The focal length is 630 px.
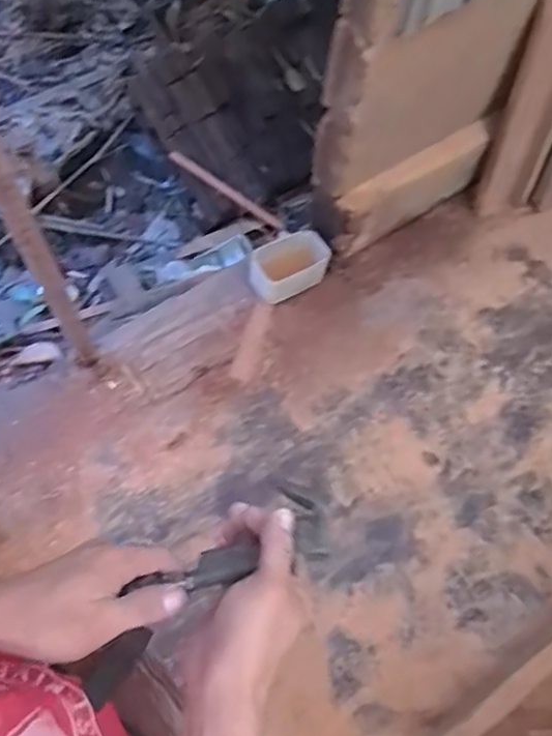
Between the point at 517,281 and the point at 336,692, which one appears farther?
the point at 517,281

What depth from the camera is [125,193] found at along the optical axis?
202.3cm

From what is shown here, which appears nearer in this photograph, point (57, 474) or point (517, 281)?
point (57, 474)

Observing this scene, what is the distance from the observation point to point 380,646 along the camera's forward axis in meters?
1.287

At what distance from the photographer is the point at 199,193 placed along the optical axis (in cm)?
184.2

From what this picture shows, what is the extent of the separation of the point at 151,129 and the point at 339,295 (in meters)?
0.777

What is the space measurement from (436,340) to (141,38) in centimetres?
155.1

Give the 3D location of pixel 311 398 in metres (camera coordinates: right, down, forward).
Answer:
(0.080, 0.068, 1.466)

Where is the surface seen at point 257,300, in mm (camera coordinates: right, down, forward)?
(-46, -166, 1537)

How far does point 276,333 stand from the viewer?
1523 mm

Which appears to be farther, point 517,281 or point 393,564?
point 517,281

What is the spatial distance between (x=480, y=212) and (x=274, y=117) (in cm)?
64.7

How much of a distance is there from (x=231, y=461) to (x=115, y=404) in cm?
29.8

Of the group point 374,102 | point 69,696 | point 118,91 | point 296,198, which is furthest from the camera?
point 118,91

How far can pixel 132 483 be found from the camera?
1.375 m

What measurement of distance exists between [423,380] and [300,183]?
71.8cm

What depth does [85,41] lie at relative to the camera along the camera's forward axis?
7.134ft

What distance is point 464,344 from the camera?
156.1 centimetres

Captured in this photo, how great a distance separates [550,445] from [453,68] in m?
0.850

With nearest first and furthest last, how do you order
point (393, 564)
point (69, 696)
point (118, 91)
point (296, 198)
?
point (69, 696) < point (393, 564) < point (296, 198) < point (118, 91)

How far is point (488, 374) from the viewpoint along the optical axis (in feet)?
5.053

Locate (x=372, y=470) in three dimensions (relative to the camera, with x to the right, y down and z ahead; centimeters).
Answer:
(21.4, 22.7, 143.2)

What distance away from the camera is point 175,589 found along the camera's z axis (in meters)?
0.446
